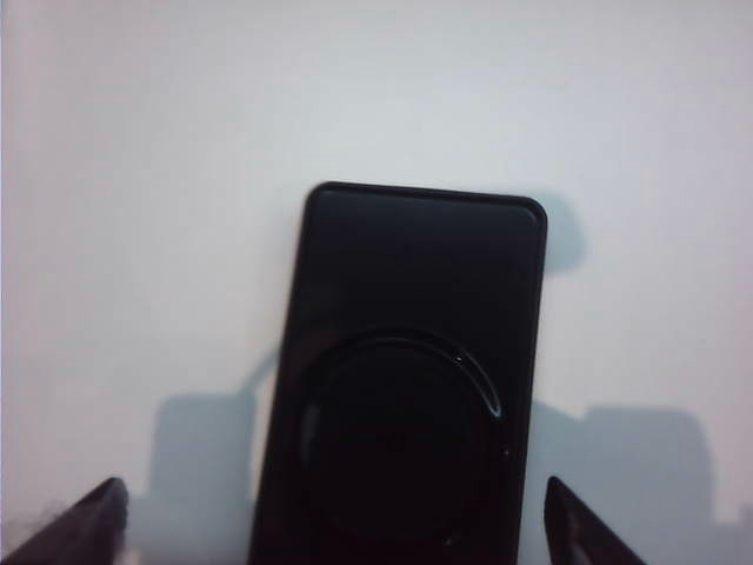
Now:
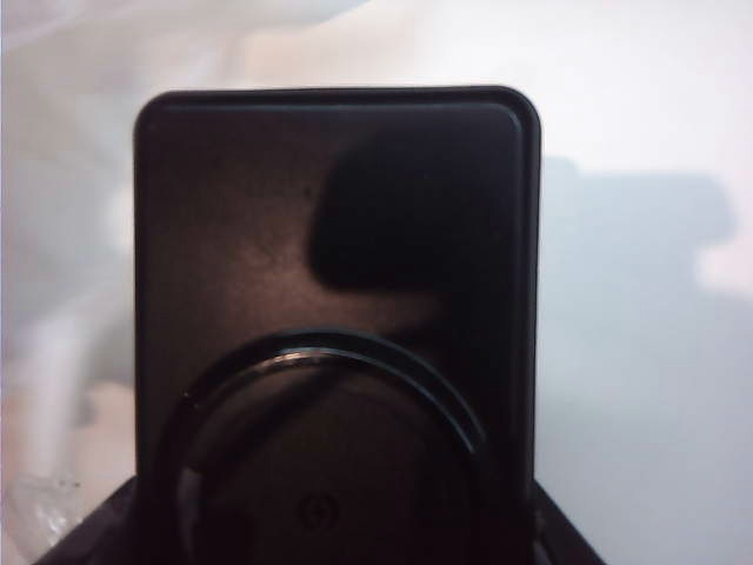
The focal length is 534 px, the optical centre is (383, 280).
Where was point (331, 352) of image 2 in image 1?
moved
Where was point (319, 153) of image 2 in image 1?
moved
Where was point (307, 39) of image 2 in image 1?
out of view
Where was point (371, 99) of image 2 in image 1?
moved
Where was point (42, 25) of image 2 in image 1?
out of view
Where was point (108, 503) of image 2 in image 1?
on the gripper
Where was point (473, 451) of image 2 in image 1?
on the gripper
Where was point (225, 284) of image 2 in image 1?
moved
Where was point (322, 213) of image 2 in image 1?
moved
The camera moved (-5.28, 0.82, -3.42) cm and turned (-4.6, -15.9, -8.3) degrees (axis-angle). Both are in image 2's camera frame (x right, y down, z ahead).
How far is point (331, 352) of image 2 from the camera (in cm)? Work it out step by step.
In image 1: it moved, so can't triangulate
Depth by eye ≈ 8.3 cm
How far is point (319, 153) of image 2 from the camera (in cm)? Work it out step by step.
In image 1: it moved, so can't triangulate
Depth by eye ≈ 8.7 cm
